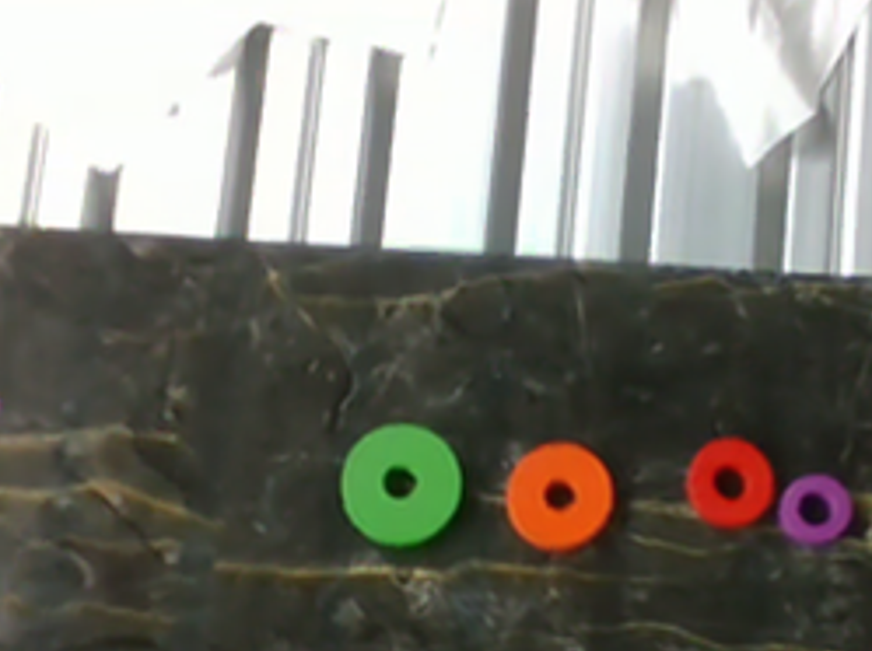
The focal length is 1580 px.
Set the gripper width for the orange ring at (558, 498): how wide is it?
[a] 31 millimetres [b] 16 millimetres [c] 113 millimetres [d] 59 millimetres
[a]
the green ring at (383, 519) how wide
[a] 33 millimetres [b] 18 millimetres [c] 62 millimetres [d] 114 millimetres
[a]
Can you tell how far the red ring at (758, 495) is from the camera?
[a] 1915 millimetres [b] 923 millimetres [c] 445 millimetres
[c]
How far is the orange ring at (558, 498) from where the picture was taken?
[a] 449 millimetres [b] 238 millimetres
[a]
